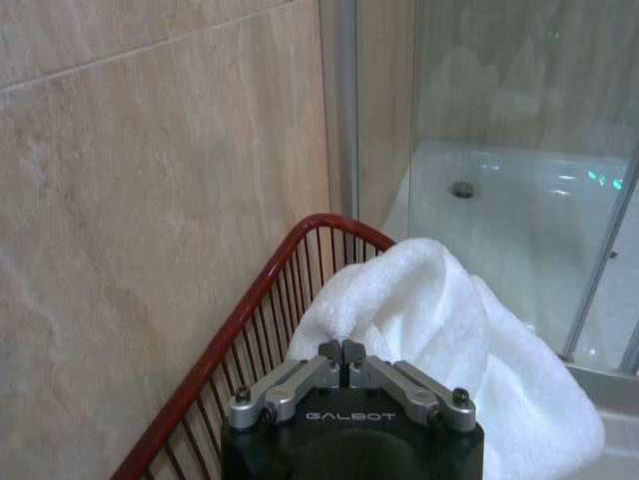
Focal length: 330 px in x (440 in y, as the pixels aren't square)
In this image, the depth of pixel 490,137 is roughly forty-five centimetres.
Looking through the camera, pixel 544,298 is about fifty centimetres away.
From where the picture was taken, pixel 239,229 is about thirty-six centimetres away.
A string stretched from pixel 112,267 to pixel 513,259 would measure fifty-two centimetres.
